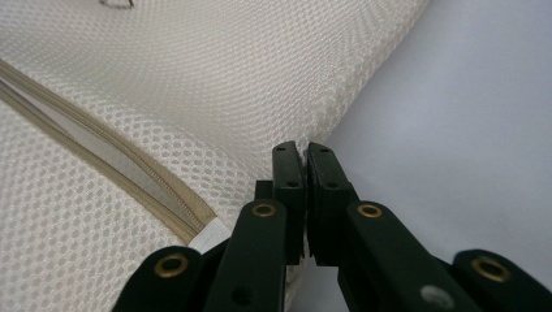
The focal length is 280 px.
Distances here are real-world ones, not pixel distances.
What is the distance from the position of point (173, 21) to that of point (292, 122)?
0.129m

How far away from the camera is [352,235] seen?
0.216 feet

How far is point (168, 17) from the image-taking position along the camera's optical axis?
200mm

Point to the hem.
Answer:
(300, 146)

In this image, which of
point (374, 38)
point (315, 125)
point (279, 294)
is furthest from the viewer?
point (374, 38)

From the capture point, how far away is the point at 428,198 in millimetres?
129

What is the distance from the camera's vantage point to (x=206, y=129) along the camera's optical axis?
13.3 centimetres

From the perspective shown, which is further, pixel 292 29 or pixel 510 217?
pixel 292 29

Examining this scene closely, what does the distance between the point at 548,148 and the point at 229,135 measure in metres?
0.151

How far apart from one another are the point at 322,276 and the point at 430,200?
0.061 m

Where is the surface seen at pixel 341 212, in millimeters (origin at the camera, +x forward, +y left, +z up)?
(74, -17, -15)

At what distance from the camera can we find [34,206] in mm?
113

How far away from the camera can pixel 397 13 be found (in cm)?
15.6

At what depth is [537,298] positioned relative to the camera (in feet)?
0.160

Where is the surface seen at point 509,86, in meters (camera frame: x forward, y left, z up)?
(0.150, -0.125, 0.037)

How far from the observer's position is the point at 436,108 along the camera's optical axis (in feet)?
0.486

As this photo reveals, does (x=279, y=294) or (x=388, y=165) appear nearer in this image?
(x=279, y=294)

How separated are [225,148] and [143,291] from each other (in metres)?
0.072
